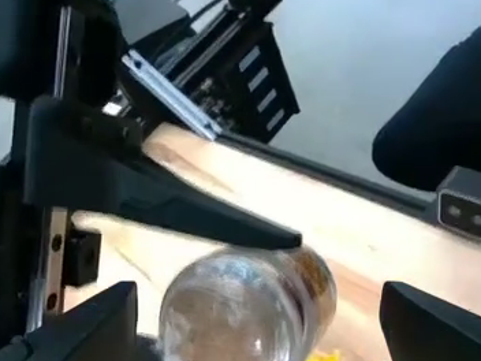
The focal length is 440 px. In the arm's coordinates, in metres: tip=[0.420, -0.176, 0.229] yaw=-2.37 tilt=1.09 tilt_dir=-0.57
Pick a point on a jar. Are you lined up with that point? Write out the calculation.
Jar: at (238, 319)
Spot straight below the gripper: (262, 299)
Gap right in the image ≈ -0.005 m
Gap up in the image ≈ -0.006 m
Image right, in the arm's axes = (cos(yaw), sin(yaw)) = (cos(-2.37), sin(-2.37)) = (-0.717, -0.697)
Image up, in the arm's axes = (-sin(yaw), cos(yaw)) = (0.697, -0.717)
Move = gap right × image right + gap up × image up = -0.005 × (-0.717, -0.697) + (-0.006) × (0.697, -0.717) = (-0.001, 0.008) m
Target = tip + move = (0.420, -0.176) + (-0.001, 0.008) = (0.419, -0.168) m
Distance to move = √((-0.001)² + 0.008²) = 0.008 m
Lined up (within 0.02 m)? 0.008 < 0.02, so yes
